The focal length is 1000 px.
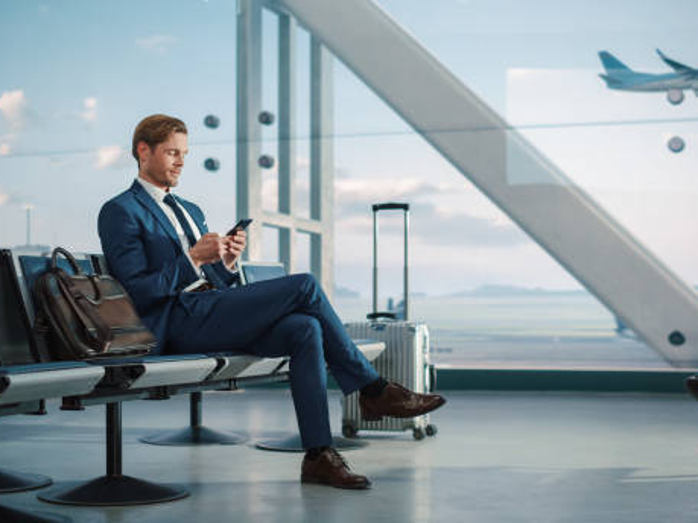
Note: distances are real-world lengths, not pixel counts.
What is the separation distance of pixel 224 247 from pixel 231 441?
4.74 feet

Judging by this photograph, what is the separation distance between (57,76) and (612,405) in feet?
14.9

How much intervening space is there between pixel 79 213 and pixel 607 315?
3.77 metres

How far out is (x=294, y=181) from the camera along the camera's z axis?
709 cm

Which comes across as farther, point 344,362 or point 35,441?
point 35,441

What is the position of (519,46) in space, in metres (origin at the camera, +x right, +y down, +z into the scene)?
(1.16, -1.47, 6.81)

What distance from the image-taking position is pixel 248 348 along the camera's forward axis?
3.47 metres

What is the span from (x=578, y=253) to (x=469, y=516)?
405 centimetres

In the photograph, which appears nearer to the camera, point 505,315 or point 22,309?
point 22,309

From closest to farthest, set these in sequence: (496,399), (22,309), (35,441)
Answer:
(22,309), (35,441), (496,399)

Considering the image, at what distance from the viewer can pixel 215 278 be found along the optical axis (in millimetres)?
3649

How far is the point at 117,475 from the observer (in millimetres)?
3321

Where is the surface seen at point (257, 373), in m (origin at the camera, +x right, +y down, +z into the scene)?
(-0.33, 0.40, 3.58)

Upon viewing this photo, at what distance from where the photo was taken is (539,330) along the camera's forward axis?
631 cm

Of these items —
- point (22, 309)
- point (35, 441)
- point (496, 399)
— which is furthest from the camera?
point (496, 399)

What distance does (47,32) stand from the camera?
7.39 meters

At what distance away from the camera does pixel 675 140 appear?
6.52 metres

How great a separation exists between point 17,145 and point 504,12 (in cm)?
361

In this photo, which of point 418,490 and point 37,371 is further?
point 418,490

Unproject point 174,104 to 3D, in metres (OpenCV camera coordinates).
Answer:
(-1.26, -1.13, 7.20)

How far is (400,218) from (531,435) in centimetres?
232

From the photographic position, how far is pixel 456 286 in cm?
679

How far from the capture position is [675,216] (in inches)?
258
